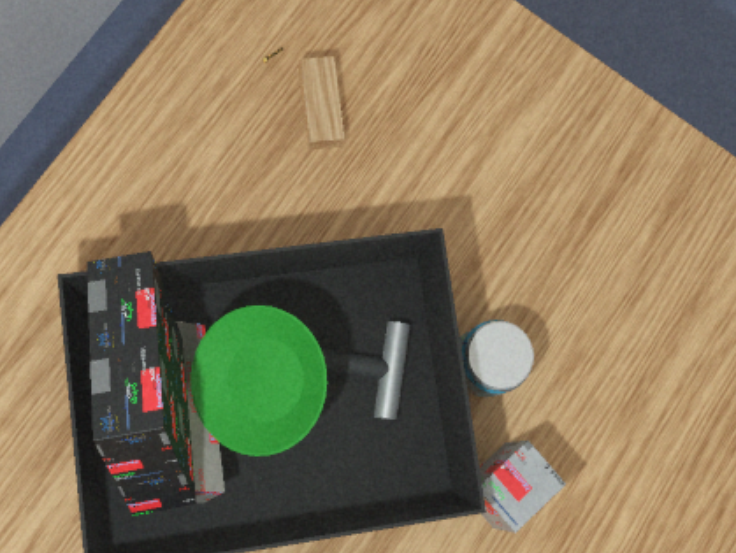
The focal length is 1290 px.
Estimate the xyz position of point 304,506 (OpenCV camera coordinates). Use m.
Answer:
(-0.071, 0.259, 1.482)

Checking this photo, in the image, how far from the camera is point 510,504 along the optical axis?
1.389 metres

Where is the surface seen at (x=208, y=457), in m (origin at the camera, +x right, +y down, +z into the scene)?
(-0.166, 0.188, 1.373)

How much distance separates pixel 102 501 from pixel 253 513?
166 millimetres

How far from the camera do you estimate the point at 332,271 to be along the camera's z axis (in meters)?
1.524

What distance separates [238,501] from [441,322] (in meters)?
0.306

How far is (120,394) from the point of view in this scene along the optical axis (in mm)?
1192

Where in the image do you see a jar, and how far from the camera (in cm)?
(496, 357), 143.5 cm

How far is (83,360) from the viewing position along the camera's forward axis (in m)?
1.453

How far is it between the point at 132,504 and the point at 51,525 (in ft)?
0.690

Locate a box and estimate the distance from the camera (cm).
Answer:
(139,385), 119.5 cm

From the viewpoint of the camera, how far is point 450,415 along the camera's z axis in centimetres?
144.7

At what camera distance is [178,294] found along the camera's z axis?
1501 millimetres

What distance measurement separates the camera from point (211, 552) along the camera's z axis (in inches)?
52.28

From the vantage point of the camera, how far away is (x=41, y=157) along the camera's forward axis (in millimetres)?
2282

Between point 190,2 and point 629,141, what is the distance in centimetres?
56.8
